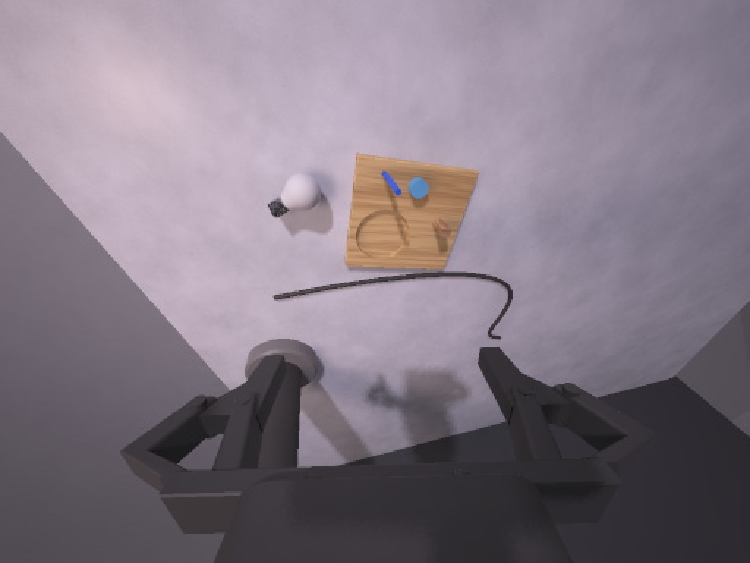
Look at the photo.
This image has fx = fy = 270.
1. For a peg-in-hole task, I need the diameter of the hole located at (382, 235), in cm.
Around 5.4 centimetres.
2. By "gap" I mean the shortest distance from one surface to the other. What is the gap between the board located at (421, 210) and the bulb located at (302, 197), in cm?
Around 2.9 centimetres.
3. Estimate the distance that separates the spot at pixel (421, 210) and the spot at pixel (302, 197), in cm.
Around 11.2 centimetres.
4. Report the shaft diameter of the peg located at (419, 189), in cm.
Around 1.6 centimetres.
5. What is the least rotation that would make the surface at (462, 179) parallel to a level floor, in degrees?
Around 0 degrees.
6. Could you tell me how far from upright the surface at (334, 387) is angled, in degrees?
Around 90 degrees.
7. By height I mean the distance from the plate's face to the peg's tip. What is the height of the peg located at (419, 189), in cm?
Around 0.9 centimetres.
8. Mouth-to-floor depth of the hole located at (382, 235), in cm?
Around 0.5 centimetres.
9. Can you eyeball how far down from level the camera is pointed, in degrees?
Around 52 degrees.
